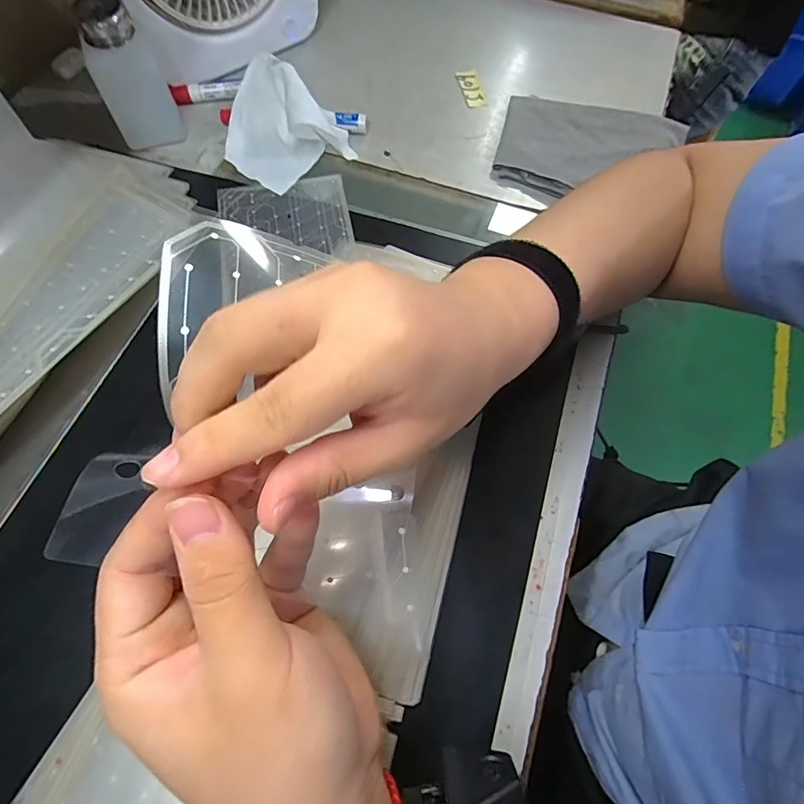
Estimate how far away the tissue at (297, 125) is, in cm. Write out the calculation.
Edges: (262, 54), (350, 160)
Real span ≈ 12.5 cm
Apparent span = √((350 - 262)² + (160 - 54)²) = 138 px
Focal length ≈ 460 px
Distance from the camera = focal length × real span / apparent span = 460 × 12.5 / 138 = 41.7 cm
